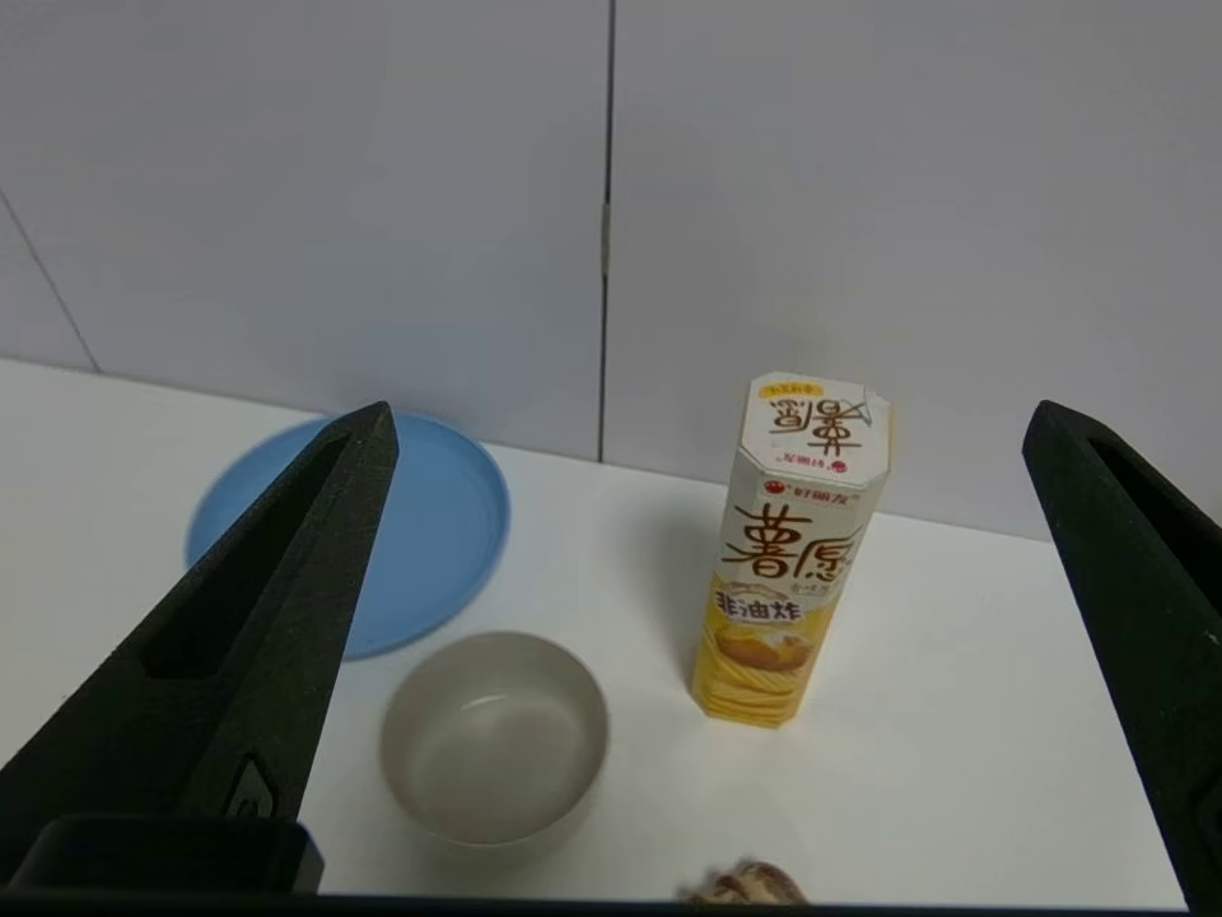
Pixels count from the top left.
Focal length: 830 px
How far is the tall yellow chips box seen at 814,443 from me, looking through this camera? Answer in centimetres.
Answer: 32.6
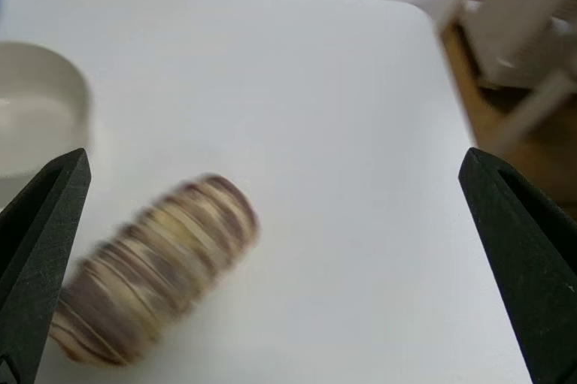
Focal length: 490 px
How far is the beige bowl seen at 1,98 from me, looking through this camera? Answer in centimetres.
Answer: 37.6
